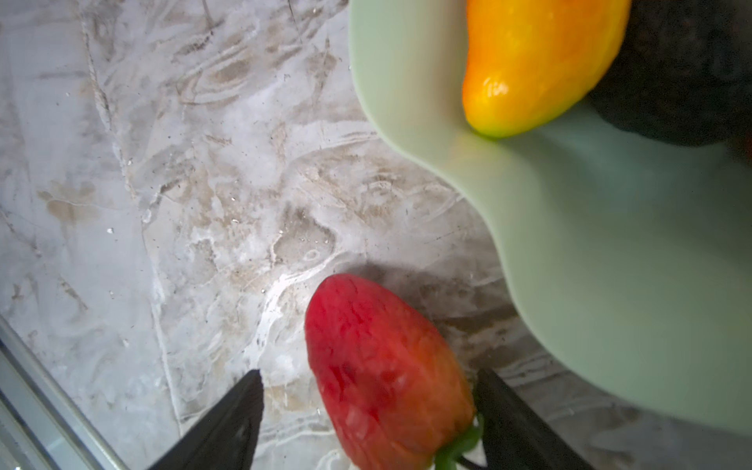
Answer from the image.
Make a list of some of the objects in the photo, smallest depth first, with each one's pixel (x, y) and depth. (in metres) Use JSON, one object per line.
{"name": "yellow orange mango", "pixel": [528, 62], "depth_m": 0.062}
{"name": "red strawberry", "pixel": [393, 393], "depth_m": 0.078}

